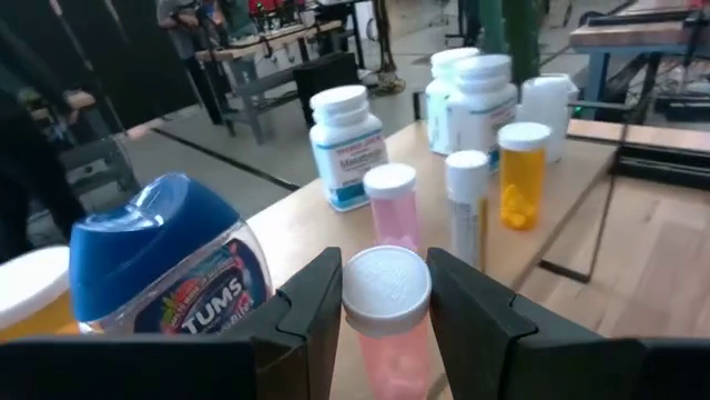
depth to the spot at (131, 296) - 118 mm
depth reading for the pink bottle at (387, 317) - 91 mm
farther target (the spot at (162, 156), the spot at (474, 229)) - The spot at (162, 156)
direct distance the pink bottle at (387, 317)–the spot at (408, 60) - 5263 mm
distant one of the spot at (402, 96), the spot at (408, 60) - The spot at (408, 60)
